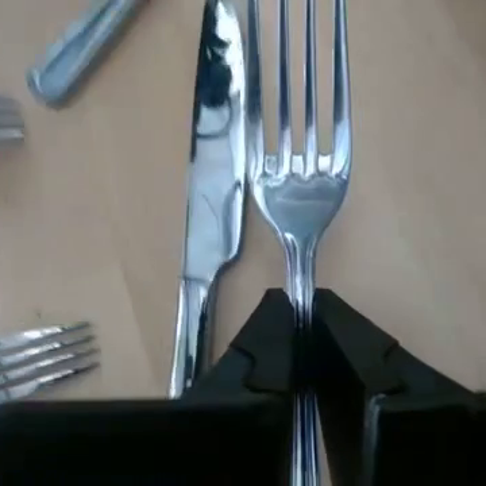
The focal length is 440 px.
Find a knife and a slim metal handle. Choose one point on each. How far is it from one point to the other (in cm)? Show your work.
Knife: at (218, 149), depth ≈ 15.6 cm
Slim metal handle: at (60, 73), depth ≈ 17.4 cm
Offset in the image plane ≈ 7.4 cm
Depth offset = 17.4 - 15.6 = 1.8 cm
Distance = sqrt(offset in the image plane^2 + depth offset^2) = sqrt(7.4^2 + 1.8^2) = 7.6 cm
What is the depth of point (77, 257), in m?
0.158
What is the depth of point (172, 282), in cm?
15.0
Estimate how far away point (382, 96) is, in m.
0.154
